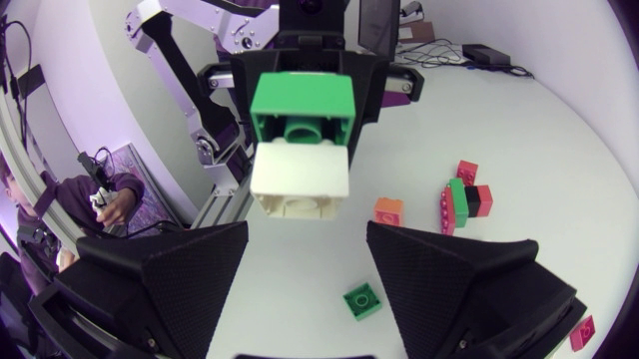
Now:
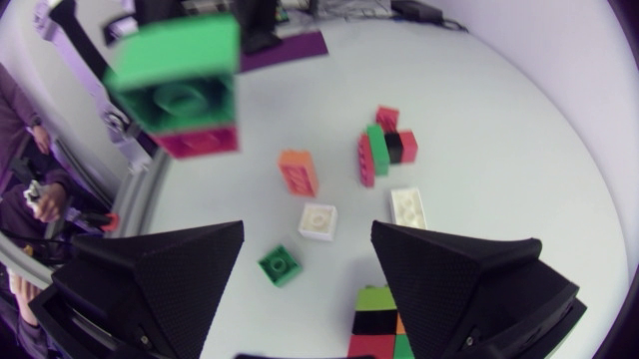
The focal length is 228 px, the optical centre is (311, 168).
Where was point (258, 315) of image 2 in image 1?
[331, 343]
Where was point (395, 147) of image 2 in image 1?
[474, 201]
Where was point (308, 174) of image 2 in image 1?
[399, 220]
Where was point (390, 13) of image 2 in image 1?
[462, 59]
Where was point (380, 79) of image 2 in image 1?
[460, 132]
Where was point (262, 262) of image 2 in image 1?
[346, 297]
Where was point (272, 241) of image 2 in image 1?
[359, 279]
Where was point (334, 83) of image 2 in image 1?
[418, 134]
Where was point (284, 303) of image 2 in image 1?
[359, 335]
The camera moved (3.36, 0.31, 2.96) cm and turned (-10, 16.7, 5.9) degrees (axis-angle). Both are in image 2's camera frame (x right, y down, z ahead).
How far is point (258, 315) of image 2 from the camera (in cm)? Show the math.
In image 1: (331, 343)
Lens distortion: too large to triangulate
Depth by eye ≈ 19.1 cm
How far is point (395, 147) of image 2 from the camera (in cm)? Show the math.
In image 1: (474, 201)
Lens distortion: too large to triangulate
Depth by eye ≈ 25.8 cm
